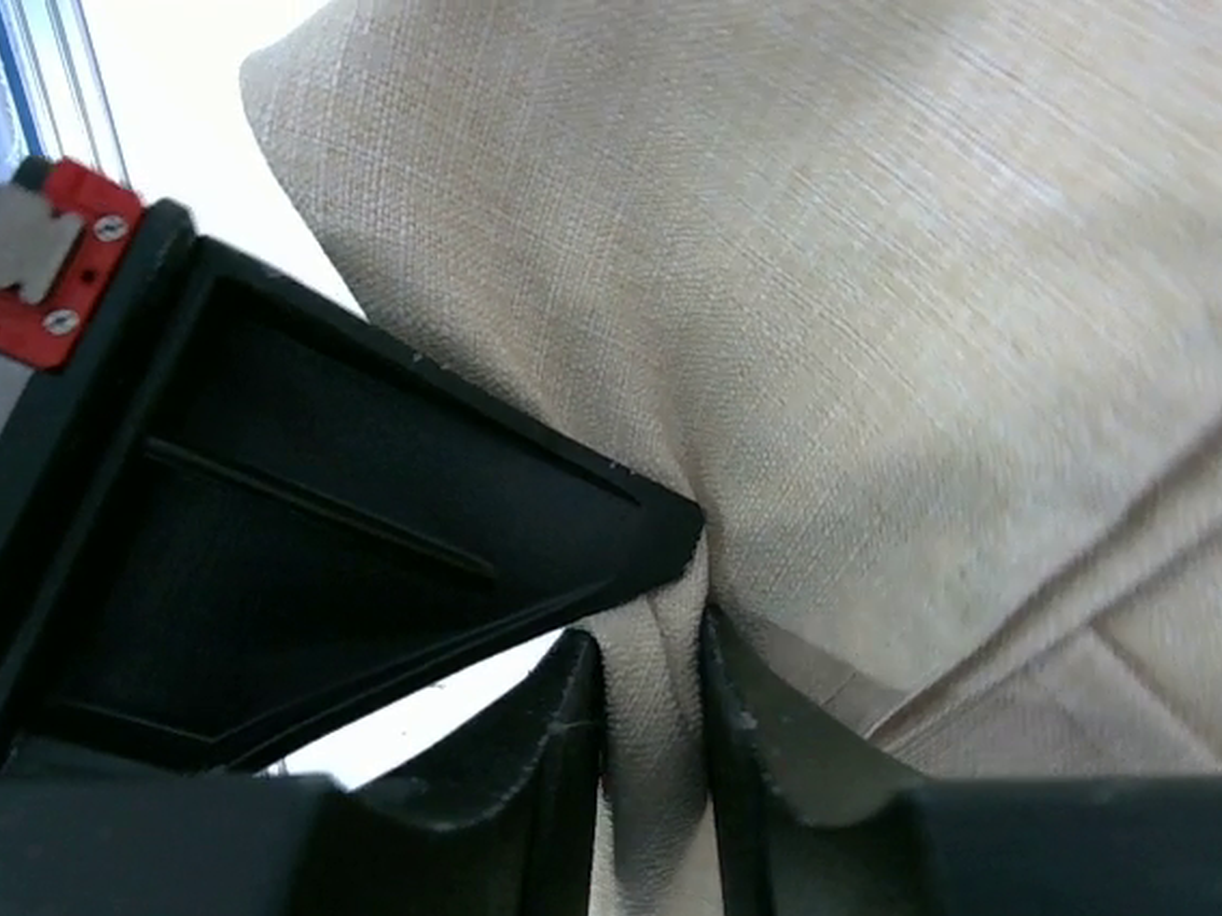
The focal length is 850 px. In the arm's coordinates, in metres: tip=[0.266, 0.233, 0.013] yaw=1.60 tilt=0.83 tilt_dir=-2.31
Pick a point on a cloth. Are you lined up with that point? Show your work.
Cloth: pixel (960, 292)
Going straight down, the gripper lands at: (651, 637)
Offset right in the image ≈ 0.046 m
Offset up in the image ≈ 0.061 m
Image right, in the arm's axes = (cos(yaw), sin(yaw)) = (cos(1.60), sin(1.60)) = (-0.029, 1.000)
Image up, in the arm's axes = (-sin(yaw), cos(yaw)) = (-1.000, -0.029)
Move = offset right × image right + offset up × image up = 0.046 × (-0.029, 1.000) + 0.061 × (-1.000, -0.029) = (-0.062, 0.044) m
Target = tip + move = (0.266, 0.233) + (-0.062, 0.044) = (0.204, 0.277) m
Distance to move = √((-0.062)² + 0.044²) = 0.076 m
Lined up (within 0.02 m)? 0.076 ≥ 0.02, so no
